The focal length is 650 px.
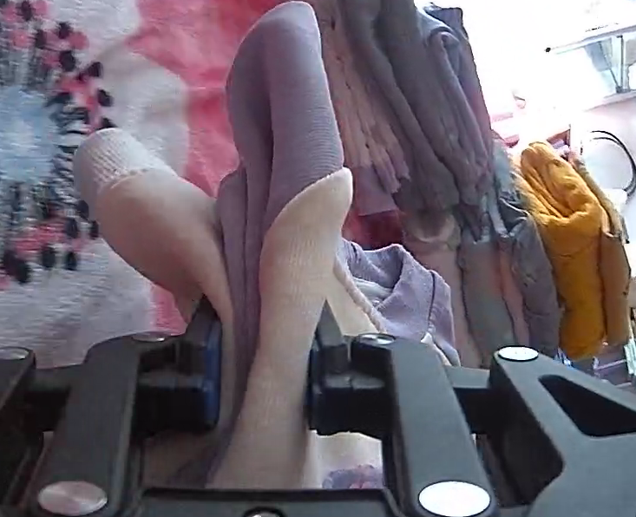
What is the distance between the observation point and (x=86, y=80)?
0.257 meters

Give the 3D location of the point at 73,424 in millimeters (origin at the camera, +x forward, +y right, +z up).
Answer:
(76, -30, -22)

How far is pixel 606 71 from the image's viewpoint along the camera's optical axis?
1914 millimetres

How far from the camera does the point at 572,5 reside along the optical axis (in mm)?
1893

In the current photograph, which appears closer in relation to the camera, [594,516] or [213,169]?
[594,516]

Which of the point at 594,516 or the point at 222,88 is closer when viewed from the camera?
the point at 594,516

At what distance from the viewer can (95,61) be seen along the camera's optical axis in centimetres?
26.3

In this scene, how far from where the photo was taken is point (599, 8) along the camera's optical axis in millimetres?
1860

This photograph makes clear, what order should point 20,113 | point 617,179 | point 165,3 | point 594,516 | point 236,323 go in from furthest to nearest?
1. point 617,179
2. point 165,3
3. point 20,113
4. point 236,323
5. point 594,516

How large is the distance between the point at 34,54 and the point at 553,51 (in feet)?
6.052

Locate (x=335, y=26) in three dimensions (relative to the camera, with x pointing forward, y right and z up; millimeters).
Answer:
(595, 19, 222)

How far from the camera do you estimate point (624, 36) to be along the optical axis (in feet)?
5.736

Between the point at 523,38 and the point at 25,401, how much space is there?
2.072 m

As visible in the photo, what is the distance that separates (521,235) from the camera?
57.8cm

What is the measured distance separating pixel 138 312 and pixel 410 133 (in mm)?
390

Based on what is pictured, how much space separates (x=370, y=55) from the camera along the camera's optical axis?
57.2 cm

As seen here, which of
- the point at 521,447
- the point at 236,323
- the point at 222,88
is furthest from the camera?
the point at 222,88

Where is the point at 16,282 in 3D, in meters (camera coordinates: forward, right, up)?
(0.205, -0.102, -0.011)

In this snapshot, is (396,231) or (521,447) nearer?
(521,447)

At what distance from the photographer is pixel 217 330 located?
0.401 ft

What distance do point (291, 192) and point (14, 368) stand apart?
6.9cm

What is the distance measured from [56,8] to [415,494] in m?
0.246
